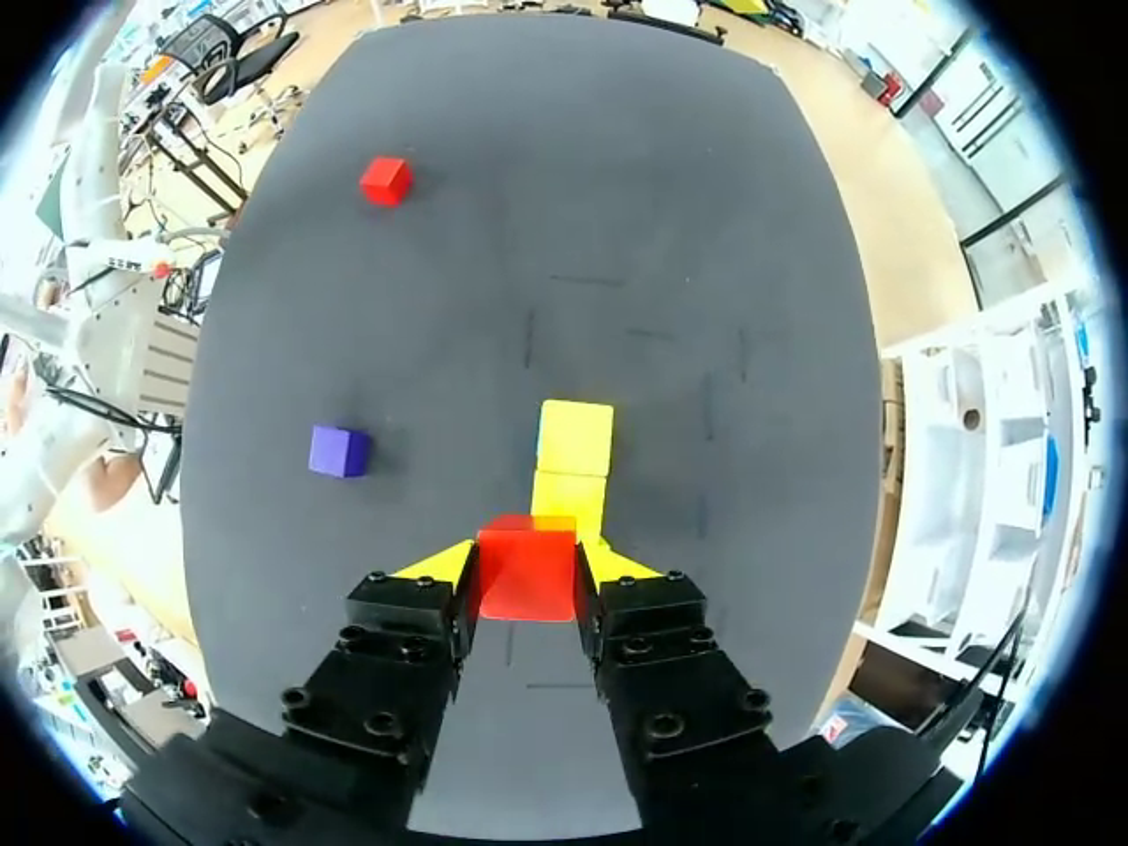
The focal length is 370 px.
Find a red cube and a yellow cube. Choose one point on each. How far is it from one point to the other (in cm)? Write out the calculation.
Red cube: pixel (385, 184), depth ≈ 23.4 cm
Yellow cube: pixel (573, 445), depth ≈ 15.4 cm
Difference in the image plane ≈ 23.4 cm
Depth difference = 23.4 − 15.4 = 8.0 cm
Total distance = √(difference in the image plane² + depth difference²) = √(23.4² + 8.0²) = 24.7 cm
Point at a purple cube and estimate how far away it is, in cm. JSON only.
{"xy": [339, 450], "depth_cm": 21.0}
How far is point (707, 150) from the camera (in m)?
0.272
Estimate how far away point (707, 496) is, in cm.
23.9
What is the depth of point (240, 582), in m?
0.224
